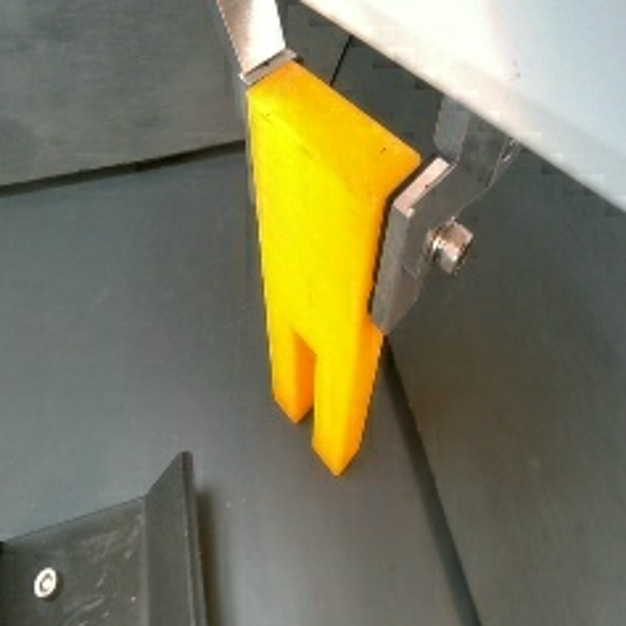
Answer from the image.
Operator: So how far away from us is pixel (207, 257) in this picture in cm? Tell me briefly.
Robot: Approximately 29.3 centimetres.
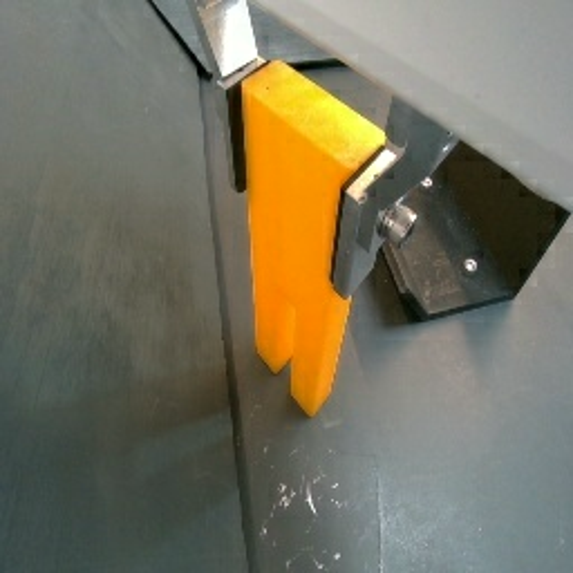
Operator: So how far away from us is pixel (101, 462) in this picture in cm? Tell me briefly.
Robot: Approximately 14.9 centimetres.
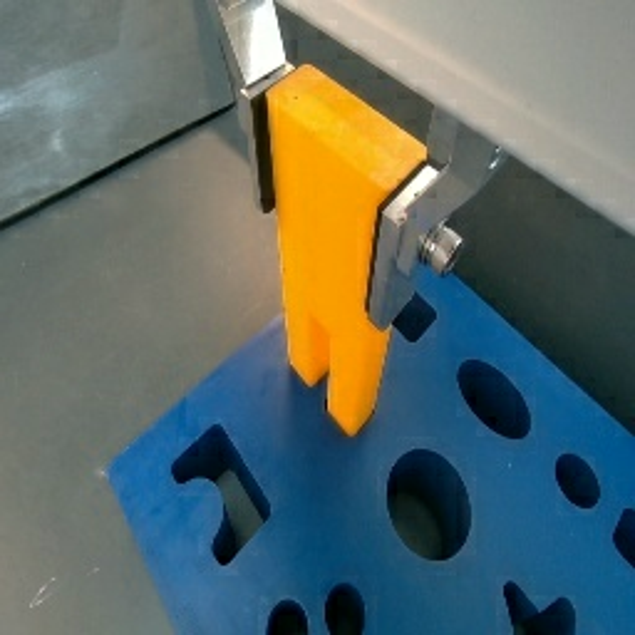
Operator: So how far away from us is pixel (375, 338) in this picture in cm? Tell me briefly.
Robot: Approximately 15.3 centimetres.
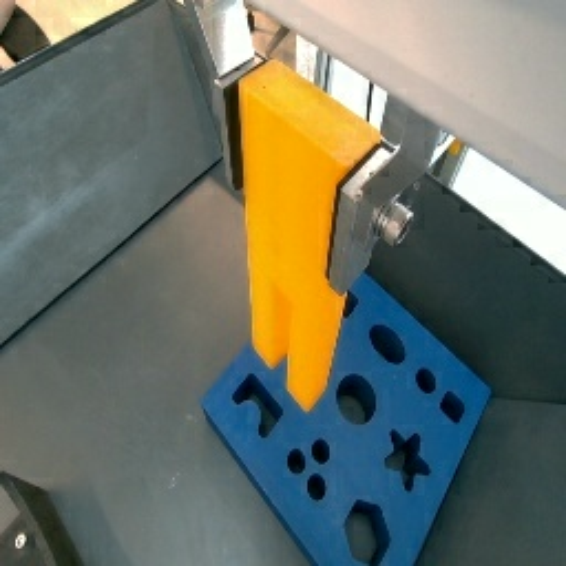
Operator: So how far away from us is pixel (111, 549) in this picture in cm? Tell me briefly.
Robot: Approximately 35.5 centimetres.
